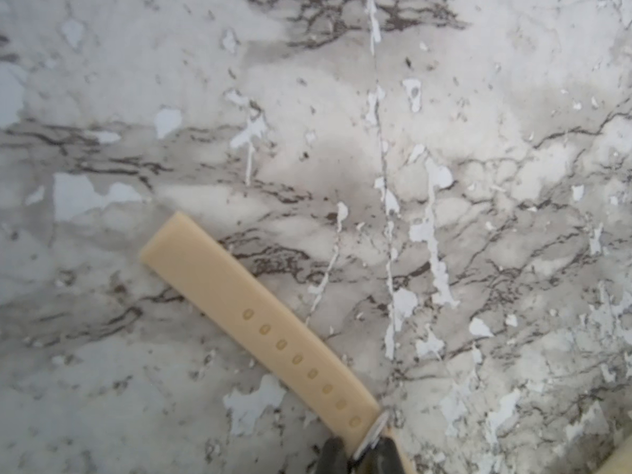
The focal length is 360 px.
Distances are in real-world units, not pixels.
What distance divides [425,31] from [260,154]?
0.06 metres

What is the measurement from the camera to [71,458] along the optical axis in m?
0.08

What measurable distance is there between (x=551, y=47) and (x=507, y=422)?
12.3 centimetres

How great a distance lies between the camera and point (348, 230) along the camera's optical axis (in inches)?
3.88

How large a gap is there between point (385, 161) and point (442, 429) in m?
0.08

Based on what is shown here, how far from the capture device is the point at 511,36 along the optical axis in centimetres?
11.7

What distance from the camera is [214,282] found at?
0.276 ft

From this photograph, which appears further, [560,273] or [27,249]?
[560,273]

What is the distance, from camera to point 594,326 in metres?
0.12

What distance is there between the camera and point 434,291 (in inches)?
4.13

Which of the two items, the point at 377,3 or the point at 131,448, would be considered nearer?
the point at 131,448

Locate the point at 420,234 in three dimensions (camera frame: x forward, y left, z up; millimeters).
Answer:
(105, -32, 0)

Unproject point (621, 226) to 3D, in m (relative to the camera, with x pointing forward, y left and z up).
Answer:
(0.130, -0.121, 0.004)

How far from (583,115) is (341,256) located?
4.26 inches

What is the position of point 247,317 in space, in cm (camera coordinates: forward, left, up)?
(8.6, 1.6, -1.8)

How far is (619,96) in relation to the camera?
132mm

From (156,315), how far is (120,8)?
0.213 feet

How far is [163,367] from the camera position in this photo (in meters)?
0.09

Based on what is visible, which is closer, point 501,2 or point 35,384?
point 35,384

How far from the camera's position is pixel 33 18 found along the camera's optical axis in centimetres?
8.2

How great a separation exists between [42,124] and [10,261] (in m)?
0.03
